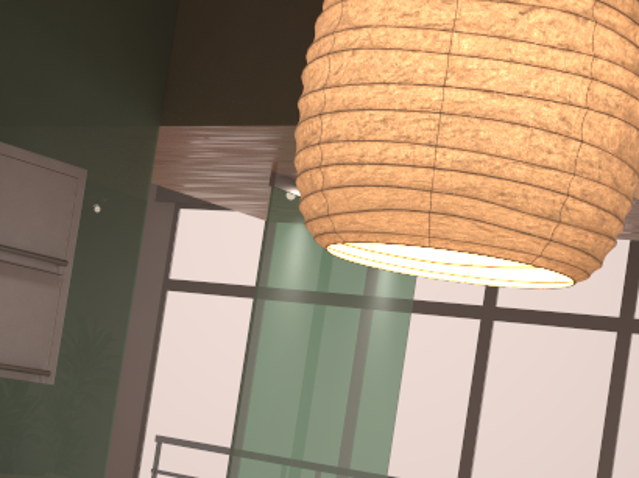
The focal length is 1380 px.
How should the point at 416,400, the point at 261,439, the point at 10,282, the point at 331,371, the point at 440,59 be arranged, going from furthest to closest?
the point at 416,400, the point at 331,371, the point at 261,439, the point at 10,282, the point at 440,59

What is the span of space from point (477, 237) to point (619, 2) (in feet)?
1.02

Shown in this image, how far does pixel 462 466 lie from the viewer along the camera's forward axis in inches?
372

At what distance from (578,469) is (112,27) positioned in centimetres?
496

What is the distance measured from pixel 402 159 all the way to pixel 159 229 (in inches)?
400

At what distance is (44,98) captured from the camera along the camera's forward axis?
509cm

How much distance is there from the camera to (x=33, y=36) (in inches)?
198

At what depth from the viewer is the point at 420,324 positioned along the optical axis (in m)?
9.88

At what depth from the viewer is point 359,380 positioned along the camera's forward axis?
271 inches

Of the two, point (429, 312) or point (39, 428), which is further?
point (429, 312)

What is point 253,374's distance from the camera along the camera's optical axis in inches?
244

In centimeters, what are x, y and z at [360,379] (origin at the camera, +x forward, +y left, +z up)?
(691, -21, -71)

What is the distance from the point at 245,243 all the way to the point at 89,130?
571 centimetres

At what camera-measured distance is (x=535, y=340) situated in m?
9.34

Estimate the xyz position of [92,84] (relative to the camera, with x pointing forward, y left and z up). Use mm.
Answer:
(5282, 860, 581)

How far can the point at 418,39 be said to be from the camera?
4.87 feet

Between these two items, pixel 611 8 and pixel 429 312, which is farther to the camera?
pixel 429 312

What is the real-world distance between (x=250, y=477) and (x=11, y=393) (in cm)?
155

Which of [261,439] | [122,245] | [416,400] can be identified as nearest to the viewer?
[122,245]

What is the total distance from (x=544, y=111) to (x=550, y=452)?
7.90 m

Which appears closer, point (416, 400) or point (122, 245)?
point (122, 245)

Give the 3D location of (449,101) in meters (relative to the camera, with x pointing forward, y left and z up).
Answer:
(1.46, -0.14, 0.14)

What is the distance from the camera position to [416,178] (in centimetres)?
147
